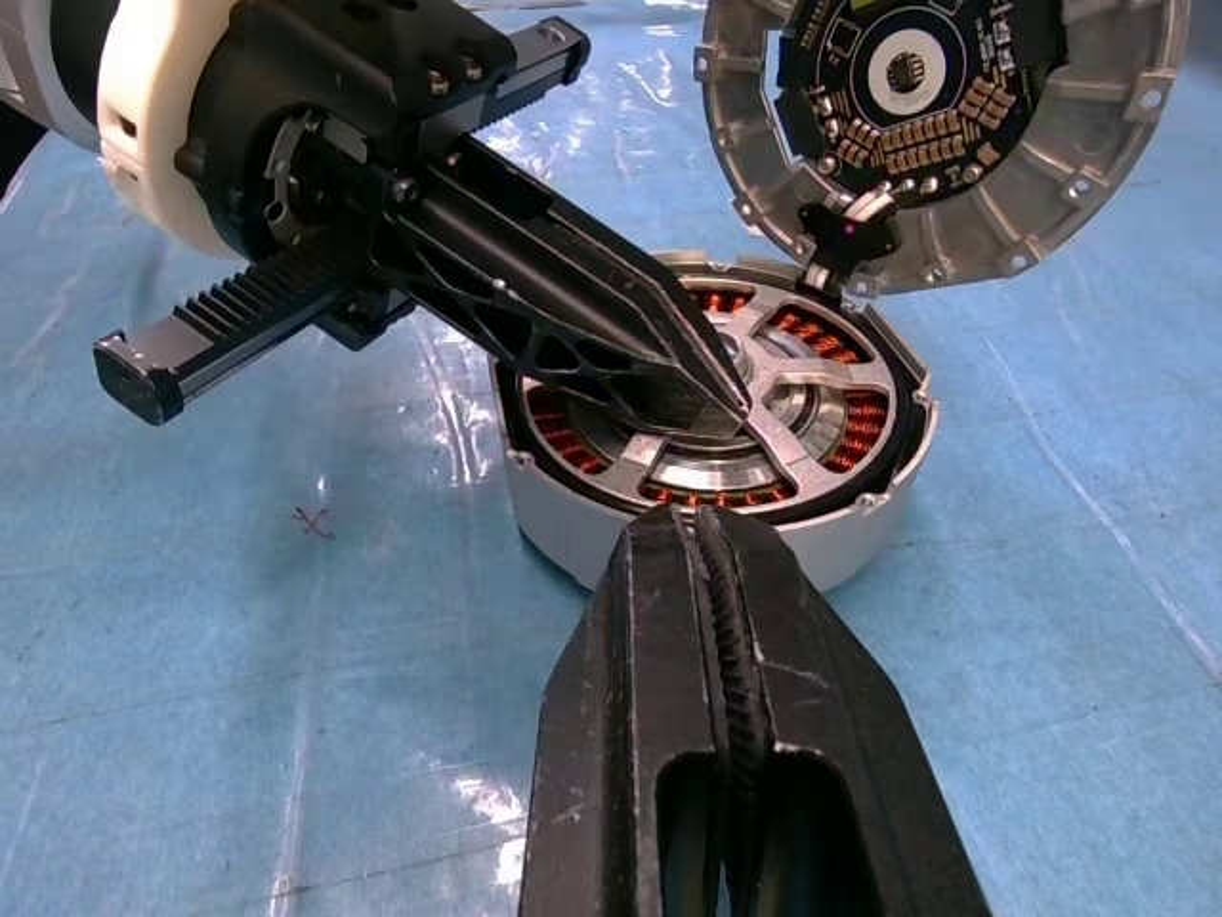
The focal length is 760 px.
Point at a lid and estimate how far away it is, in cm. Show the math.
Pixel: (982, 123)
Opposite edges: (715, 148), (1142, 148)
Apparent size = 1142 - 715 = 427 px
Physical size: about 8.0 cm
Depth = focal length * physical size / apparent size = 760 * 8.0 / 427 = 14.2 cm
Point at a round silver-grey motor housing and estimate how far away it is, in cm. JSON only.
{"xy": [825, 459], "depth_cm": 14.4}
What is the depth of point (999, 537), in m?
0.170
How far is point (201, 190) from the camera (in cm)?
12.7
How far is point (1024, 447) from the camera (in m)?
0.191
